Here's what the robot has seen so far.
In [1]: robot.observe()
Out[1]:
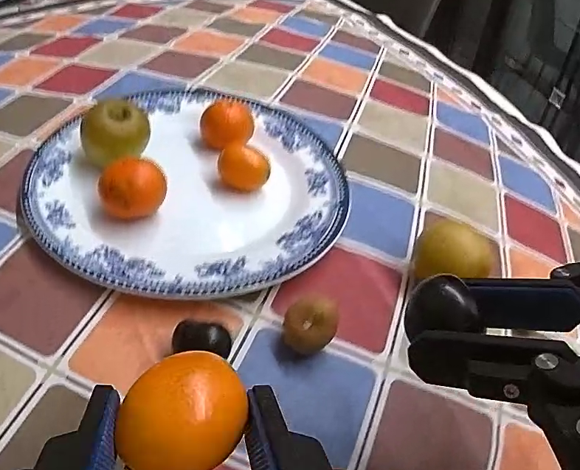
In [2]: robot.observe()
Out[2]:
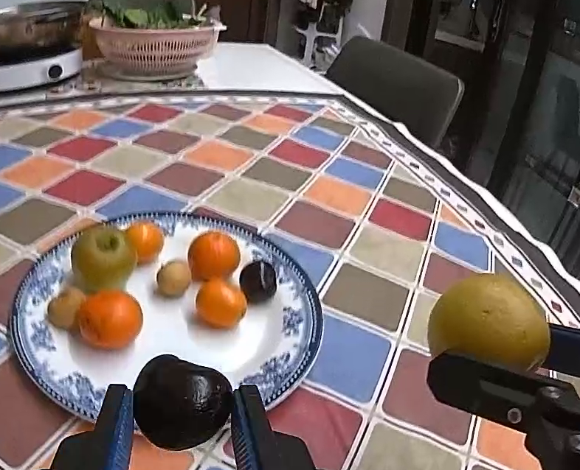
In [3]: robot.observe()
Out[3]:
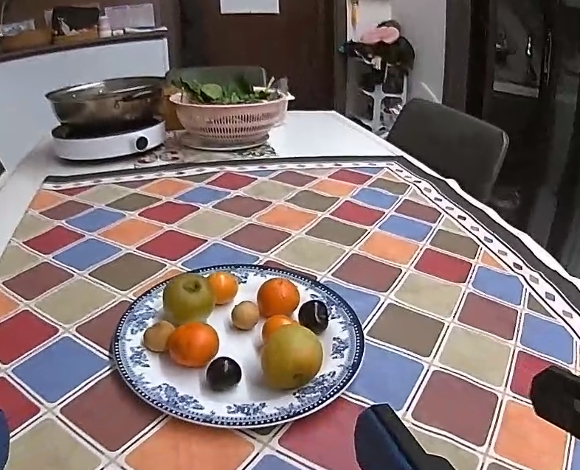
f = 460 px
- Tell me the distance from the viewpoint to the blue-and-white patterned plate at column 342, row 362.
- roughly 360 mm
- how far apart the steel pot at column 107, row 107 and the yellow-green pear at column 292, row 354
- roughly 678 mm
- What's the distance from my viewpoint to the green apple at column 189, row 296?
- roughly 381 mm
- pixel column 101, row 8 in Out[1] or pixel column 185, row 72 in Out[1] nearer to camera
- pixel column 185, row 72 in Out[1]
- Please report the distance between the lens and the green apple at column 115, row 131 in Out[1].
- roughly 268 mm
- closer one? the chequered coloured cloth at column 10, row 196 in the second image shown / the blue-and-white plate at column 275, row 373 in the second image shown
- the blue-and-white plate
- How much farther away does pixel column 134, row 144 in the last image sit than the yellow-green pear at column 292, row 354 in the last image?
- roughly 507 mm
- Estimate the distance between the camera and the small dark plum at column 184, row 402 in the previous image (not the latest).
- roughly 107 mm
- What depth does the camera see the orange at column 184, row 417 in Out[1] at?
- roughly 96 mm
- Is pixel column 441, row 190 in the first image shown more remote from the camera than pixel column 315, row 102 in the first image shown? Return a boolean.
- false
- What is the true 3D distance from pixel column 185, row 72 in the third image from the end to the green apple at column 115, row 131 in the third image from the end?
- roughly 188 mm
